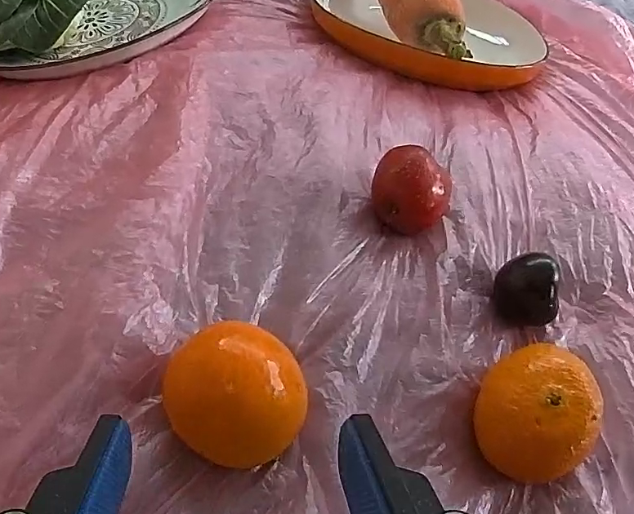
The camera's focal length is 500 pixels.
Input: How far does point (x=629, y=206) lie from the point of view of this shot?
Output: 22.8 cm
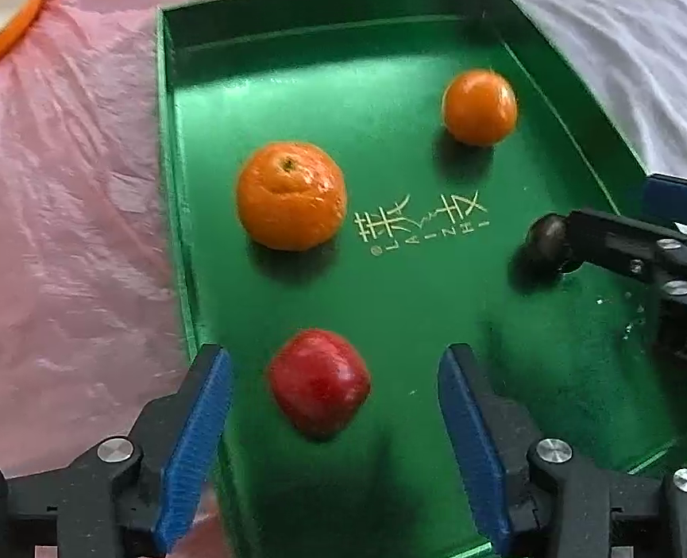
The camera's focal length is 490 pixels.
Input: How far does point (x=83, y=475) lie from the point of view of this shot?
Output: 6.9 cm
